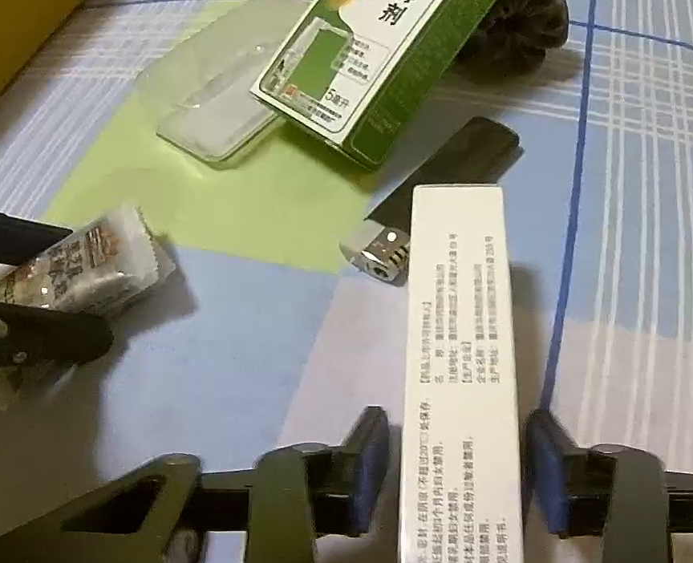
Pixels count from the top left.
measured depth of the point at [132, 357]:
20 centimeters
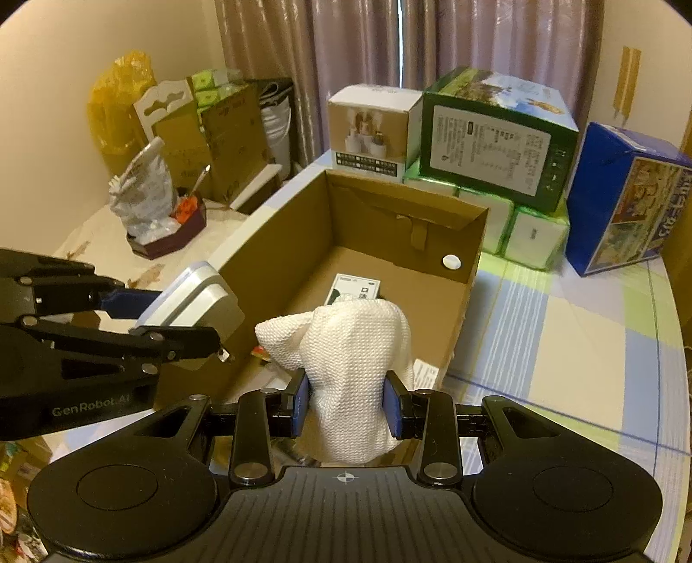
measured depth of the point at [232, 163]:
112 centimeters
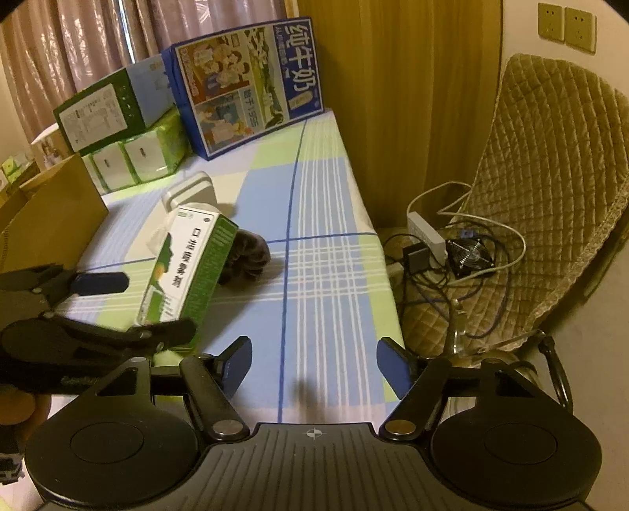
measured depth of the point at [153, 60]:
38 centimeters
